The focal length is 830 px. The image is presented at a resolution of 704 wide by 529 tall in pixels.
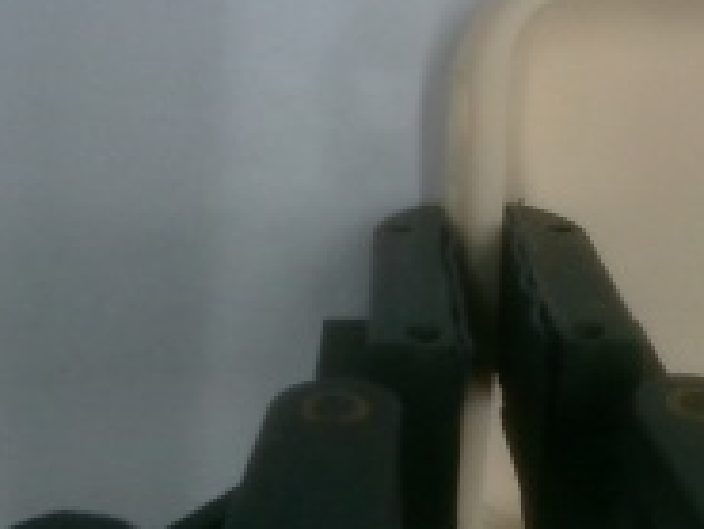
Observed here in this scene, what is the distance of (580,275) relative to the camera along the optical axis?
3.17 inches

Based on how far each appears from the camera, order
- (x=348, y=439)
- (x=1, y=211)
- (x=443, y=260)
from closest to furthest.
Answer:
(x=348, y=439)
(x=443, y=260)
(x=1, y=211)

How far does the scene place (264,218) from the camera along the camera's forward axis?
110 mm

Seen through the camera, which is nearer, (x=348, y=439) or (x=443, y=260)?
(x=348, y=439)

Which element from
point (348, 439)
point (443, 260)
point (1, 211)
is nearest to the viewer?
point (348, 439)

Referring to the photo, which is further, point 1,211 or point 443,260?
point 1,211

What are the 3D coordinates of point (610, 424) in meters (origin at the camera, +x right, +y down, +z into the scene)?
(0.023, 0.014, 0.072)

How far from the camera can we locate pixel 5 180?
0.10 meters

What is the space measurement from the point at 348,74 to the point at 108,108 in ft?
0.10

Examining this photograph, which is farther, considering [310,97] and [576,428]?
[310,97]

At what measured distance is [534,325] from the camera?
7.7cm

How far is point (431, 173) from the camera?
9.3cm

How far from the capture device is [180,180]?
0.11 metres

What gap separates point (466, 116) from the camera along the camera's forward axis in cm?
9.1

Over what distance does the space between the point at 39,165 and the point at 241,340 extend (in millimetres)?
35

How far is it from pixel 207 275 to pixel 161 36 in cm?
3.2

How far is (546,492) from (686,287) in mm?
41

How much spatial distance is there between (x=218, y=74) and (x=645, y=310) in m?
0.06

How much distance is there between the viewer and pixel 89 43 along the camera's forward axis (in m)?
0.10

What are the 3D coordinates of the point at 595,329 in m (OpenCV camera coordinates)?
(0.022, 0.006, 0.073)

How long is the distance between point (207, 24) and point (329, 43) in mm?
15

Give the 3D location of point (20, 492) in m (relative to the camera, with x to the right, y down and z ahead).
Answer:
(-0.047, 0.032, 0.122)

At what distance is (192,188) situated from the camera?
0.11 metres
